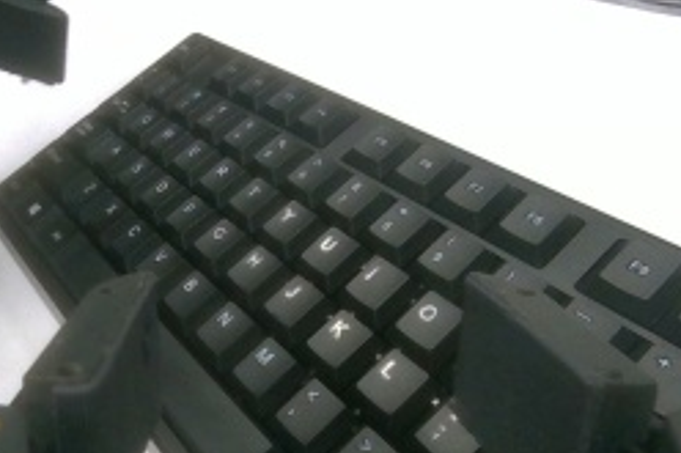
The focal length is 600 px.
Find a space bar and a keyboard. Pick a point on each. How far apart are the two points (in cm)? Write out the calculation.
Space bar: at (232, 451), depth ≈ 14.9 cm
Keyboard: at (308, 218), depth ≈ 18.4 cm
Gap in the image plane ≈ 6.6 cm
Depth gap = 18.4 − 14.9 = 3.5 cm
Straight-line distance = √(gap in the image plane² + depth gap²) = √(6.6² + 3.5²) = 7.5 cm
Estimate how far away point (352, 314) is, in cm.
16.6
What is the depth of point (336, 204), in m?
0.18
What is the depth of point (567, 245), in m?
0.15
